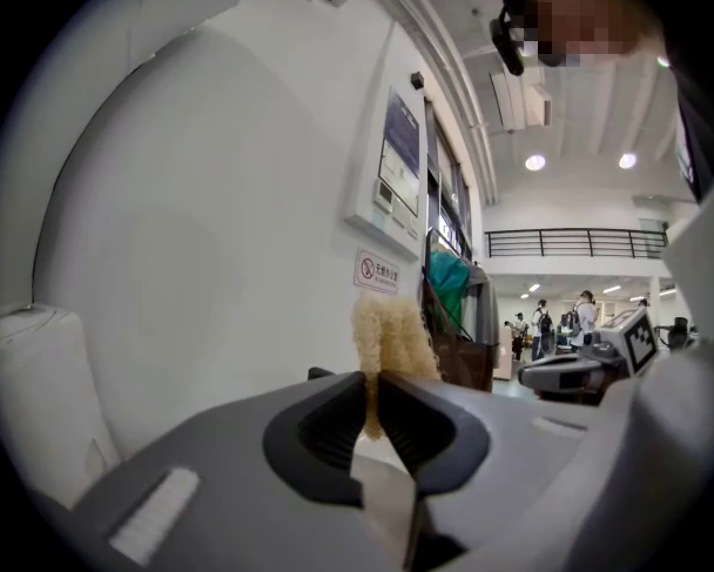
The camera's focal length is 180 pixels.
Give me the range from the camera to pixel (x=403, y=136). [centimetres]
65.1
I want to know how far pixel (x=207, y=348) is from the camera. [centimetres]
24.0
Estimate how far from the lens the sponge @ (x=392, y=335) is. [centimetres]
11.5
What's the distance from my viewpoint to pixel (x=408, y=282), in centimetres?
74.5
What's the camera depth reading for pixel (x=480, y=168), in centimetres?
348.6
